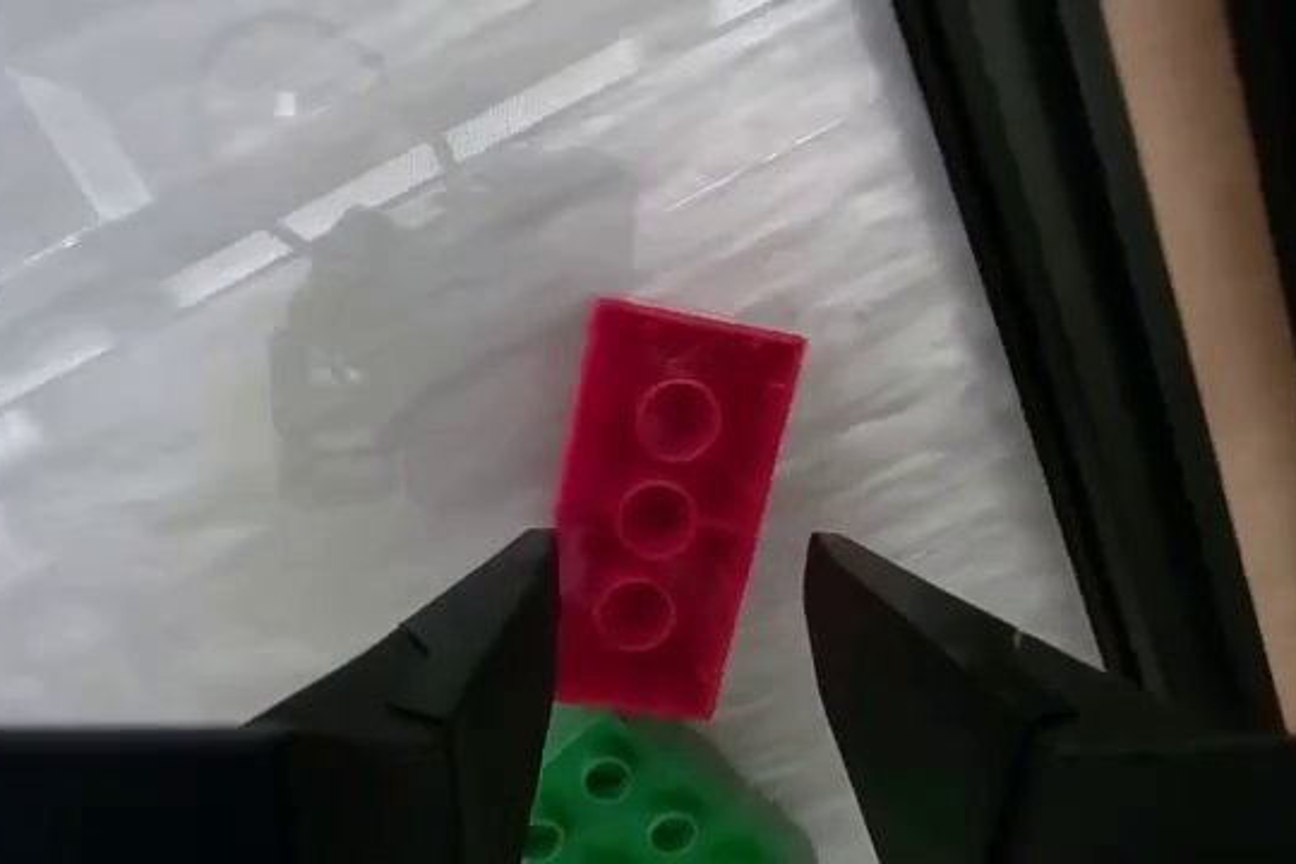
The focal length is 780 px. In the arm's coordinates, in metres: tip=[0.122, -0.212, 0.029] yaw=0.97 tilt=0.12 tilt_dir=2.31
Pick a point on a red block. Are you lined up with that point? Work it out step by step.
Red block: at (670, 507)
Spot straight below the gripper: (682, 526)
Gap right in the picture ≈ -0.002 m
Gap up in the picture ≈ 0.003 m
Picture right, in the arm's axes = (cos(yaw), sin(yaw)) = (cos(0.97), sin(0.97)) = (0.565, 0.825)
Picture up, in the arm's axes = (-sin(yaw), cos(yaw)) = (-0.825, 0.565)
Move = gap right * picture right + gap up * picture up = -0.002 * (0.565, 0.825) + 0.003 * (-0.825, 0.565) = (-0.004, 0.000) m
Goal = tip + move = (0.122, -0.212) + (-0.004, 0.000) = (0.118, -0.212) m
Length of the move = sqrt((-0.004)^2 + 0.000^2) = 0.004 m
Lined up (within 0.02 m)? 0.004 < 0.02, so yes
